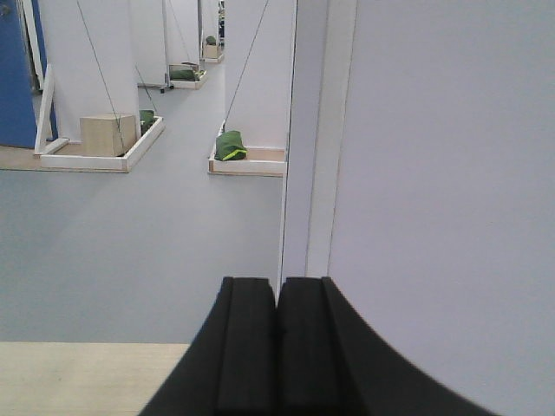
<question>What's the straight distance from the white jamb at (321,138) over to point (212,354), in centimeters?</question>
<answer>44.5</answer>
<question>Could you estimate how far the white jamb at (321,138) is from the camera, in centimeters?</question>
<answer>51.2</answer>
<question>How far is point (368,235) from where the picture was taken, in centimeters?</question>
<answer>56.0</answer>
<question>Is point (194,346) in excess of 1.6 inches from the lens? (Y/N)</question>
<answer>Y</answer>
